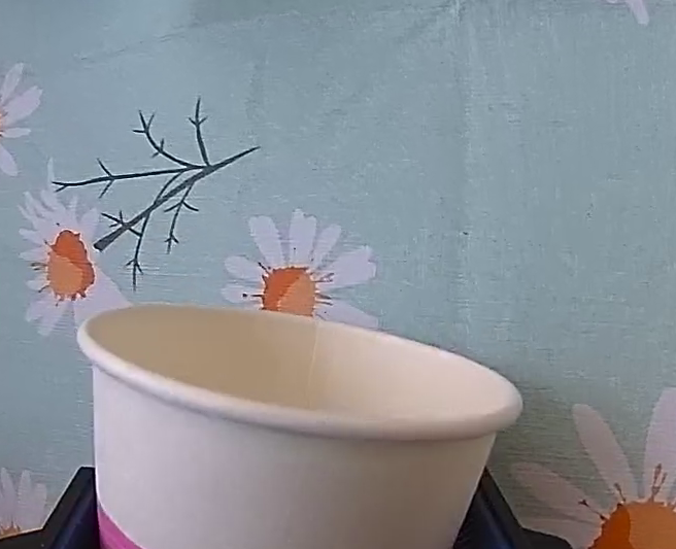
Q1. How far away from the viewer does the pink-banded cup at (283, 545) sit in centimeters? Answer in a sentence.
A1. It's about 7.6 centimetres away.

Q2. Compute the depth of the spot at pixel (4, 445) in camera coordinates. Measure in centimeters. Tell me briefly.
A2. About 18.1 centimetres from the camera.

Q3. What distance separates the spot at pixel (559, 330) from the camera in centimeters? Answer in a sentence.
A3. It's 13.2 centimetres away.

